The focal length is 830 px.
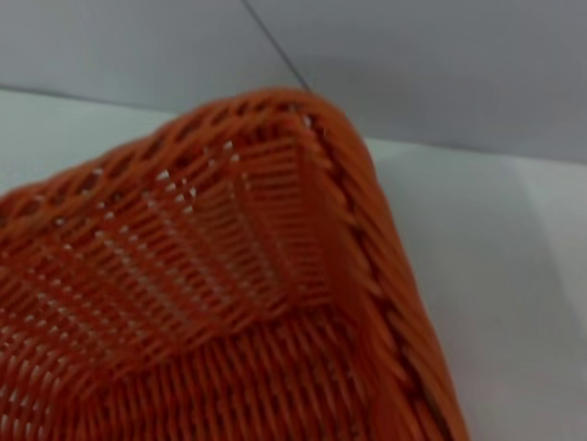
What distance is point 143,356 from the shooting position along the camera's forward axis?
15.29 inches

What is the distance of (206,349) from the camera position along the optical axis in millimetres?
382

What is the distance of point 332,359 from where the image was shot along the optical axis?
354mm

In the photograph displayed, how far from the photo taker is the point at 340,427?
13.20 inches

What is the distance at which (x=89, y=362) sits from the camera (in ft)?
1.275

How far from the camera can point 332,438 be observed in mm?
334

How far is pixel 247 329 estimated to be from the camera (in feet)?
1.239
